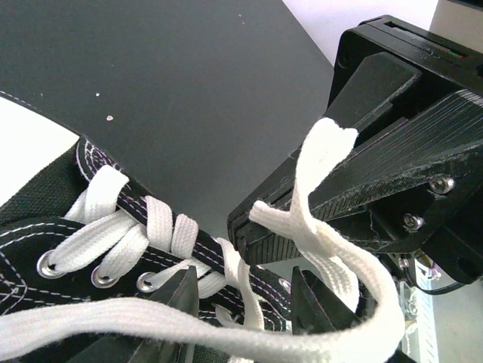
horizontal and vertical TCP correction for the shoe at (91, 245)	Left 0.051 meters; up 0.010 meters.
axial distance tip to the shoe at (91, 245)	0.008 meters.
